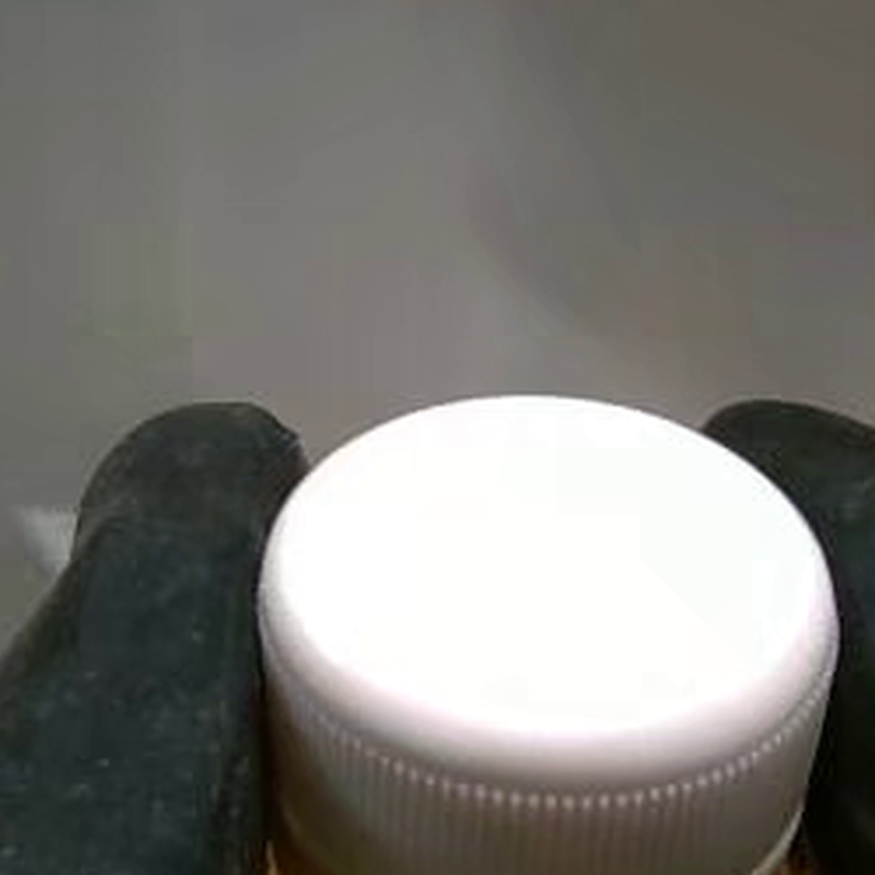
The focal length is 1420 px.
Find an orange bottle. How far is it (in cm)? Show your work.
Location: (551, 621)
Endpoints: (278, 815), (796, 815)
Span in pixels = 796 − 278 = 518 px
True span ≈ 2.5 cm
Depth = focal length × true span / span in pixels = 1420 × 2.5 / 518 = 6.9 cm
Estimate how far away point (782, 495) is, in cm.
7.9
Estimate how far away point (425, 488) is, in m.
0.075
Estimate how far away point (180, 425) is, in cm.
8.6
